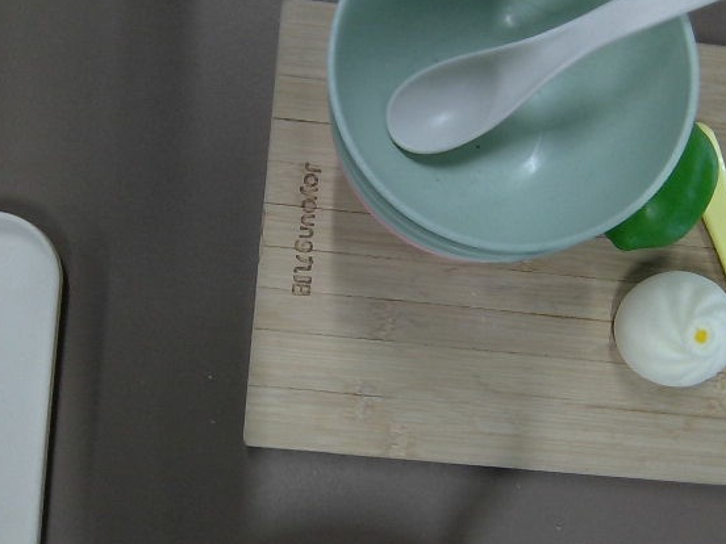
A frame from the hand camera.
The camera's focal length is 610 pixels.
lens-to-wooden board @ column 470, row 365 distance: 327mm.
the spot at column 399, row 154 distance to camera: 259mm.
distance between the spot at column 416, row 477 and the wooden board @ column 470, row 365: 73mm.
